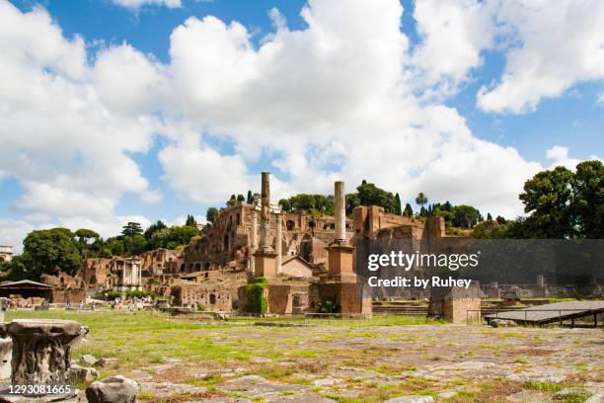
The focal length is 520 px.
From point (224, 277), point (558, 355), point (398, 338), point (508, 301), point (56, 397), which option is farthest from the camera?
point (224, 277)

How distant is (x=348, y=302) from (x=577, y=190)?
33038mm

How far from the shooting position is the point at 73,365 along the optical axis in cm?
841

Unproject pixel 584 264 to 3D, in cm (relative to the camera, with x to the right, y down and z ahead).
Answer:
(2324, 515, 4312)

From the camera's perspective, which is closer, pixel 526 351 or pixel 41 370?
pixel 41 370

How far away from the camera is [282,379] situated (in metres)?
8.52

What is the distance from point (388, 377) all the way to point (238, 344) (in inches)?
242

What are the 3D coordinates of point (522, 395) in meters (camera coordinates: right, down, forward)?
(2.99, 2.63, 7.11)

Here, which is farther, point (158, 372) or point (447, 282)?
point (447, 282)

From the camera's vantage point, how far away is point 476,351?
1220 cm

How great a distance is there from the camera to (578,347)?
12656 millimetres

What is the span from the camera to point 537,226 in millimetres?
48281

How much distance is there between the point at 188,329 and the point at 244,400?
1393 cm

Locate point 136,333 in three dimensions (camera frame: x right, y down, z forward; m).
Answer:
(-5.71, 4.55, 18.14)

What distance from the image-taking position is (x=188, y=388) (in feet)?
25.5

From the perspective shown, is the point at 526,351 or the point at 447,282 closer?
the point at 526,351

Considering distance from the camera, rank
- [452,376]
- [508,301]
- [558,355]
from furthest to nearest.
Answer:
[508,301], [558,355], [452,376]

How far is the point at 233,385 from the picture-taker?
26.3ft

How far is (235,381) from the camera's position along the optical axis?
27.5ft

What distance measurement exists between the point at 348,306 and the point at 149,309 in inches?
913

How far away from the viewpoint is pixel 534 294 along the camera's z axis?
137 ft

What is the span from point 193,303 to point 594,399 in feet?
137

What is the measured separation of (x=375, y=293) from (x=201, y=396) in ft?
141
